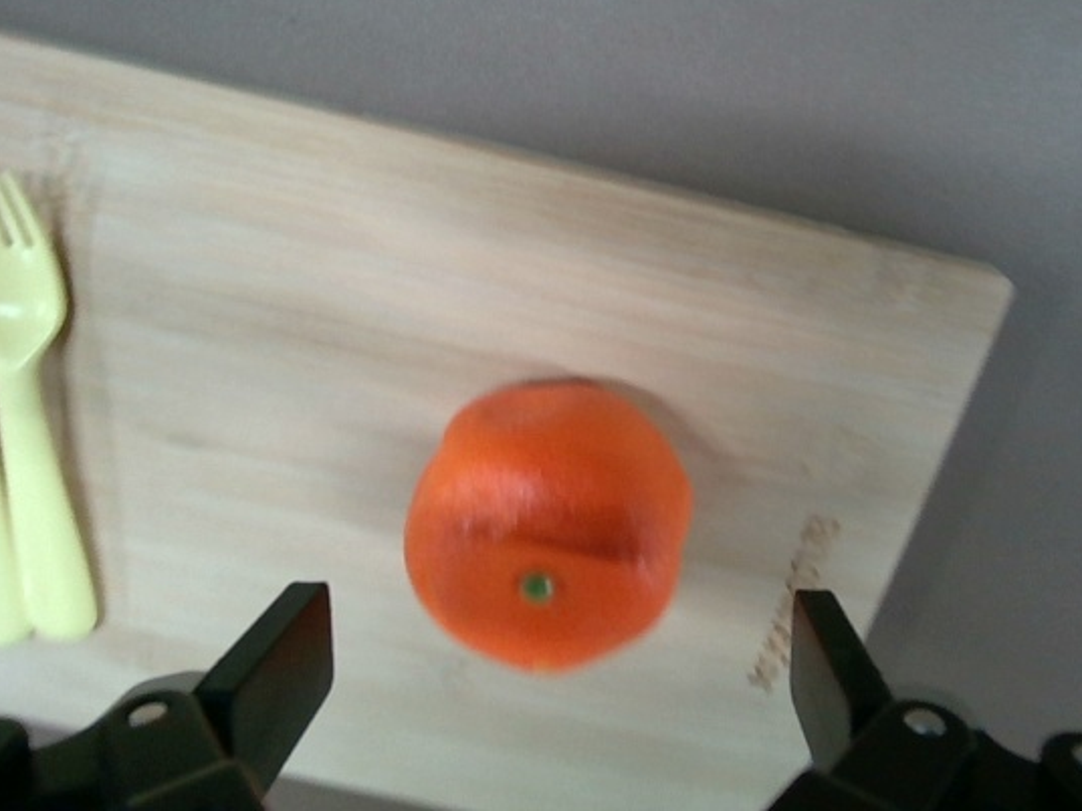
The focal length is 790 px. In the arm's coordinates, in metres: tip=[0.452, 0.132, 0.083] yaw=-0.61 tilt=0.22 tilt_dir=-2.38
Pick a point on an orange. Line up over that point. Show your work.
Orange: at (548, 523)
Going straight down, the gripper lands at: (572, 571)
Gap right in the image ≈ -0.005 m
Gap up in the image ≈ 0.012 m
Image right, in the arm's axes = (cos(yaw), sin(yaw)) = (cos(-0.61), sin(-0.61)) = (0.820, -0.573)
Image up, in the arm's axes = (-sin(yaw), cos(yaw)) = (0.573, 0.820)
Move = gap right × image right + gap up × image up = -0.005 × (0.820, -0.573) + 0.012 × (0.573, 0.820) = (0.003, 0.013) m
Goal = tip + move = (0.452, 0.132) + (0.003, 0.013) = (0.455, 0.145) m
Length of the move = √(0.003² + 0.013²) = 0.013 m
Lined up before the move (within 0.02 m)? 0.013 < 0.02, so yes
